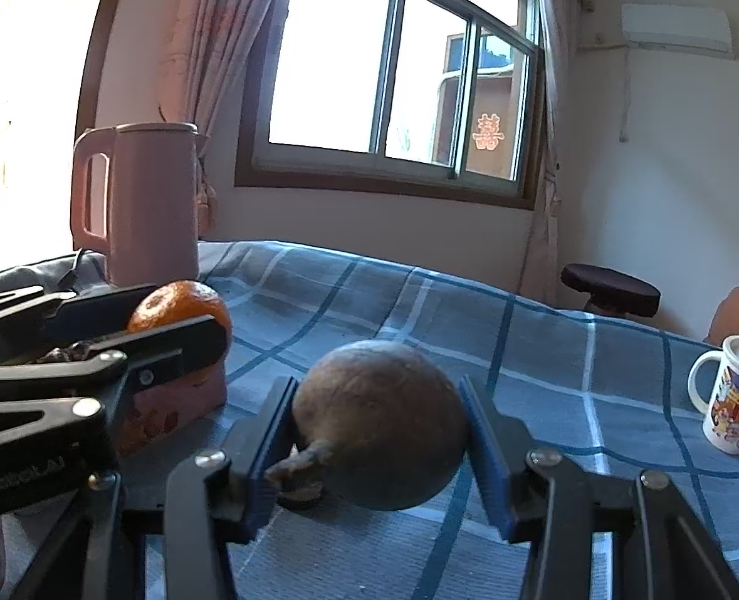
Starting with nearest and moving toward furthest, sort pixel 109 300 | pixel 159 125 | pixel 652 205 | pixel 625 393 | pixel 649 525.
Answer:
1. pixel 649 525
2. pixel 109 300
3. pixel 625 393
4. pixel 159 125
5. pixel 652 205

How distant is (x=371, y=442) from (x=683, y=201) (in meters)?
2.527

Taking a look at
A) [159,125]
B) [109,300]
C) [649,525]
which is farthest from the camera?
[159,125]

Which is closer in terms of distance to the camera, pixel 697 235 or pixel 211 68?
pixel 211 68

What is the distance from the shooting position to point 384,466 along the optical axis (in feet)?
0.270

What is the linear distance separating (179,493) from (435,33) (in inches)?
78.81

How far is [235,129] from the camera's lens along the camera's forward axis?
1.091m

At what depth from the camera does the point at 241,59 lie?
92.3cm

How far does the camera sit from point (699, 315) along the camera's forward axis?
1661mm

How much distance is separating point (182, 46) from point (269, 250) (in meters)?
0.802

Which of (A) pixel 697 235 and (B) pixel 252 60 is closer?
(B) pixel 252 60

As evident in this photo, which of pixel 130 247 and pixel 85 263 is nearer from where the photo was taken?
pixel 130 247

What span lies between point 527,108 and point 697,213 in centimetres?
124.9

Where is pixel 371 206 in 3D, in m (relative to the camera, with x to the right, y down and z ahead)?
(0.007, -0.380, 1.527)

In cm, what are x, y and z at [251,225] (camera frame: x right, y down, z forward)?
(-40.2, -25.1, 124.8)

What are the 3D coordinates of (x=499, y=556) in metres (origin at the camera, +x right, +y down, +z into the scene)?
(0.070, 0.141, 0.167)

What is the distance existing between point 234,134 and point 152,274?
2.764 feet

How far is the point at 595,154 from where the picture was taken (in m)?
2.103

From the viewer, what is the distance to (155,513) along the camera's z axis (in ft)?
0.205

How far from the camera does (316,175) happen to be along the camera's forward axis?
52.28 inches

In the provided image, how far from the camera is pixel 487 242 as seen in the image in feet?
6.859

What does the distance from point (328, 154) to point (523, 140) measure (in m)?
1.376

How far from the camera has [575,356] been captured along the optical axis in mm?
369
